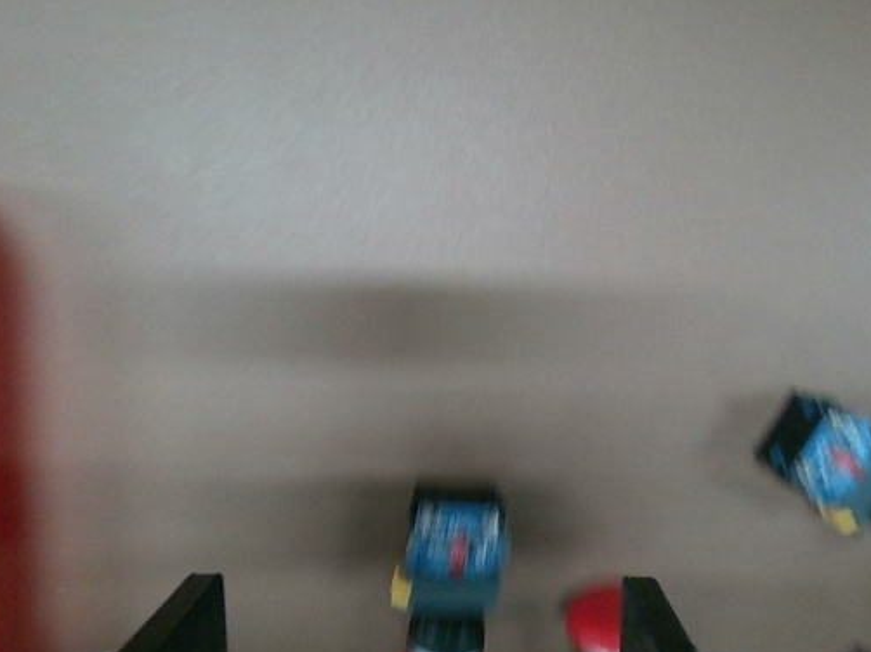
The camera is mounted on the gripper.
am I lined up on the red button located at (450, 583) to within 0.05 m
Yes

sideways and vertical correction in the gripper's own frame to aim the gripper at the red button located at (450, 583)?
Right: 0.004 m; down: 0.032 m

